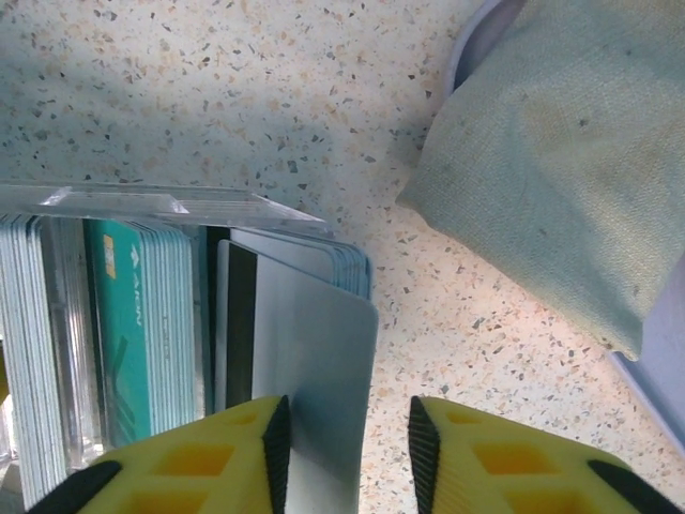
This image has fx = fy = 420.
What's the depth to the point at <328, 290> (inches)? About 3.0 in.
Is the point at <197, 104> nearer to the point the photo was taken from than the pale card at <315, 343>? No.
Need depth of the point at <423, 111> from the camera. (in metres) About 0.152 m.
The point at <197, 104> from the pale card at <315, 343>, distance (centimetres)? About 10.2 cm.
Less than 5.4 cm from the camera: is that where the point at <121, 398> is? No.
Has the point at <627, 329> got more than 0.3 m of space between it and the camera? No.
